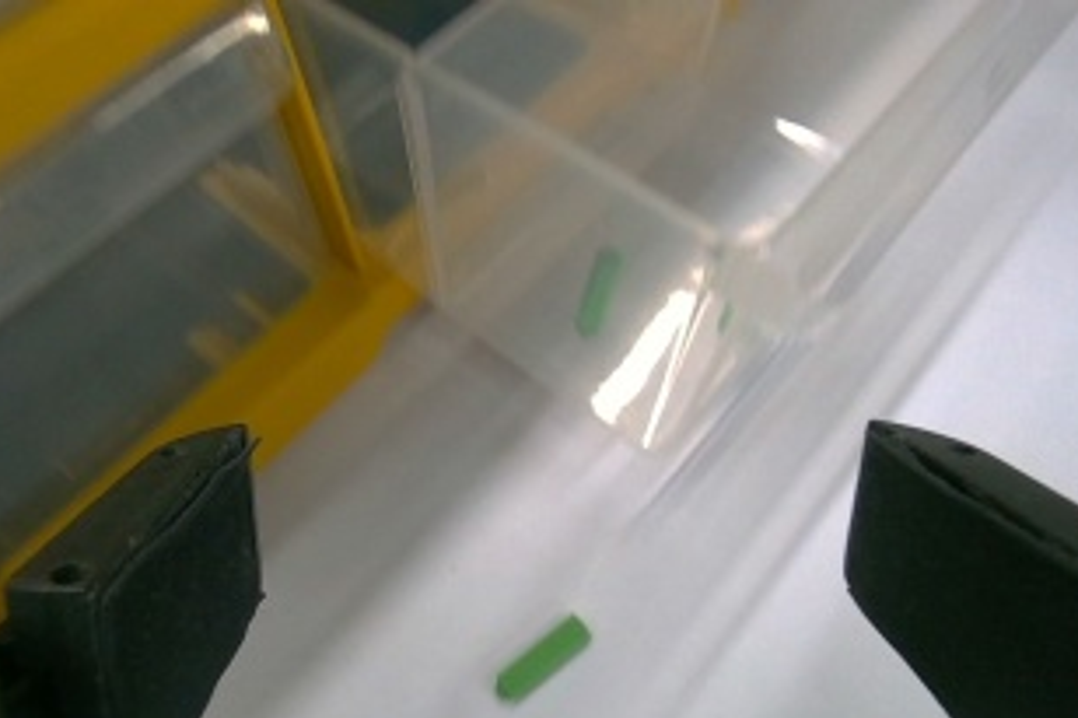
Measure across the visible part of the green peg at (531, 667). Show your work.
True span ≈ 2.7 cm
Edge pixels: (497, 697), (586, 623)
Apparent span = √((586 - 497)² + (697 - 623)²) = 116 px
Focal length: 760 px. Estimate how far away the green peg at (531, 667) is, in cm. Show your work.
Depth = focal length × true span / apparent span = 760 × 2.7 / 116 = 17.7 cm
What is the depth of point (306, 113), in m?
0.157
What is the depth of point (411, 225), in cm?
17.1
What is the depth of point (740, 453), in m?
0.199
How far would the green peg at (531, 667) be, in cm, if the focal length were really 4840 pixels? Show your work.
Depth = focal length × true span / apparent span = 4840 × 2.7 / 116 = 112.7 cm
